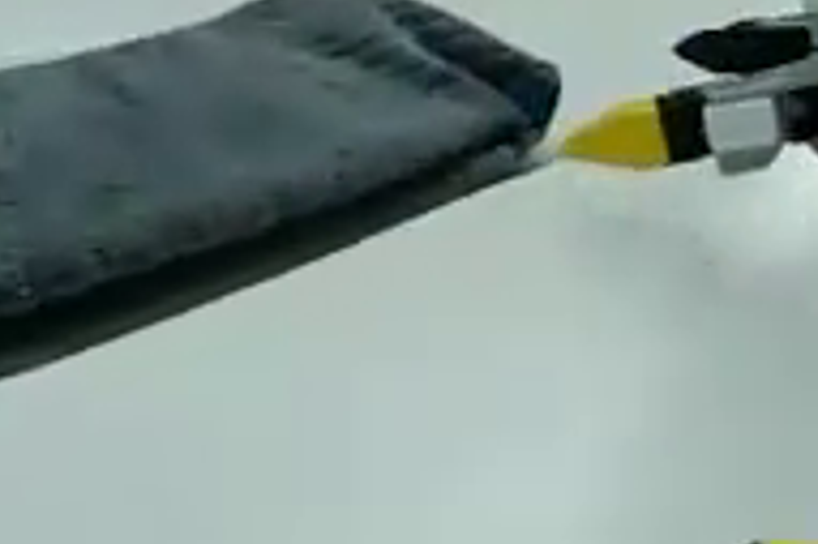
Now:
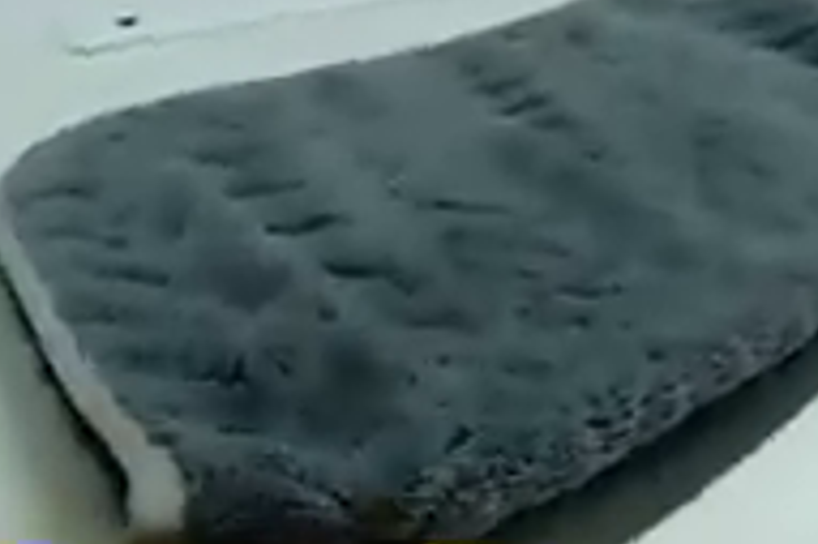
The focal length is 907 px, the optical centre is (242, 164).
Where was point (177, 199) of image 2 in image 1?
moved
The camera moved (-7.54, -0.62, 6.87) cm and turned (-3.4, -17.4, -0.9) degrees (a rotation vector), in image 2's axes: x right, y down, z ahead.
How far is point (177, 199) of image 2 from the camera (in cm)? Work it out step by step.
Same point in image 1: it moved, so can't triangulate
Depth by eye ≈ 21.6 cm
